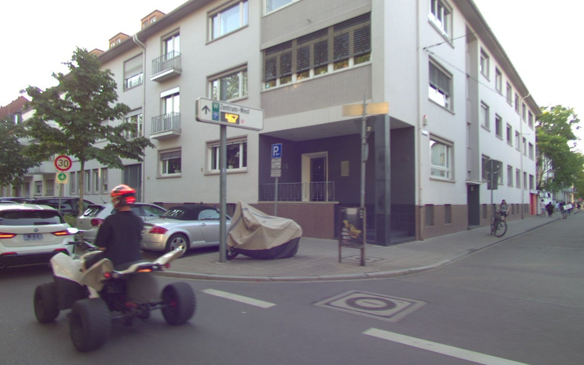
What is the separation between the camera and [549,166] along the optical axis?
51701 millimetres

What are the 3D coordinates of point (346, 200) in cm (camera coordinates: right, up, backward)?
(220, -70, -1507)

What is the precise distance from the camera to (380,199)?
14178 millimetres

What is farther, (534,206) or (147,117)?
(534,206)

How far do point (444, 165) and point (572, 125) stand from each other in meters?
50.7

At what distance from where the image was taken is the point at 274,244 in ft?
28.1

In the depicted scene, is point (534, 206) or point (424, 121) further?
point (534, 206)

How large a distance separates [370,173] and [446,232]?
4.35 meters

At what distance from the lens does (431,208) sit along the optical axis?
14.7m

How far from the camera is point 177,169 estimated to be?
62.2 ft

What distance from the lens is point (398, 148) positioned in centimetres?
1382

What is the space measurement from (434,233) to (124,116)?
489 inches

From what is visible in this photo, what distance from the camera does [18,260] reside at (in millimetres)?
6272

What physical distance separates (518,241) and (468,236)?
1681 millimetres

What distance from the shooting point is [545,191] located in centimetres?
4028

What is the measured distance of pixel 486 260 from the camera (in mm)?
9456

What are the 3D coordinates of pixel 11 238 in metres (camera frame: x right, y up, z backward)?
(-5.14, -0.99, -6.32)

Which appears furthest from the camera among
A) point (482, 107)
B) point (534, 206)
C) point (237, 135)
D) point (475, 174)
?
point (534, 206)

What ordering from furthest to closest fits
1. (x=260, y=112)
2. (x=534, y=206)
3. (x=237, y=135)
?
(x=534, y=206) > (x=237, y=135) > (x=260, y=112)

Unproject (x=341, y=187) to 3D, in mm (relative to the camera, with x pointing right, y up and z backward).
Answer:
(2028, -202, -15235)

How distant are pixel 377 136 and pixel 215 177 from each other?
7208mm

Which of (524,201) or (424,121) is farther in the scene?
(524,201)

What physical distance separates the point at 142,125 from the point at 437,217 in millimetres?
19831
